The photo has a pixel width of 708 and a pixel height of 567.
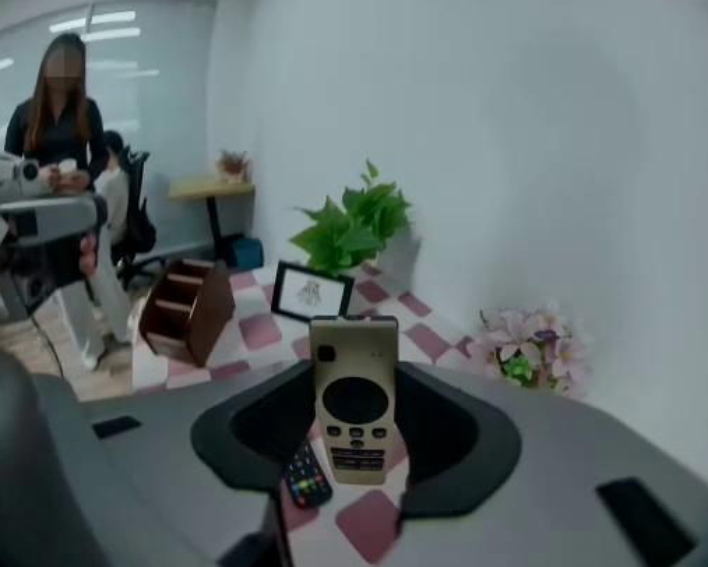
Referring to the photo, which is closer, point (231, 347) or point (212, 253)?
point (231, 347)

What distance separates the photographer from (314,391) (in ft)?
0.329

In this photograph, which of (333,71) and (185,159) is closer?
(333,71)

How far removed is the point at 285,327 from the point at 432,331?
30.6 cm

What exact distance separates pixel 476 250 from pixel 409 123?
0.305m

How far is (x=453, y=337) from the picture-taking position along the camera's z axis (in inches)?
17.22

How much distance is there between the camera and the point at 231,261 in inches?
67.40

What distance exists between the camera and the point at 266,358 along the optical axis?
341mm

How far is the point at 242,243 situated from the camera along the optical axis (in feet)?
5.188

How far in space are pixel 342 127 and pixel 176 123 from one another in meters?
1.725

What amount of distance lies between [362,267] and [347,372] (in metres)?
0.524

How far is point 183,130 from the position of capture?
1.183 metres

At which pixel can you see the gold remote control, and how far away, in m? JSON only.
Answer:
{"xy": [356, 415], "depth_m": 0.104}

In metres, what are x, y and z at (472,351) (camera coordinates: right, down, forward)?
(0.172, 0.101, 0.283)

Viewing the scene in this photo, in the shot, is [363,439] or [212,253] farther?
[212,253]

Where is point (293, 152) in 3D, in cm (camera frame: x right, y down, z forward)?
(-25.7, -54.9, 77.8)

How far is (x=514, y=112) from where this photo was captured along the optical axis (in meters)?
0.226

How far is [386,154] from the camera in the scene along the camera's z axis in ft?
1.477
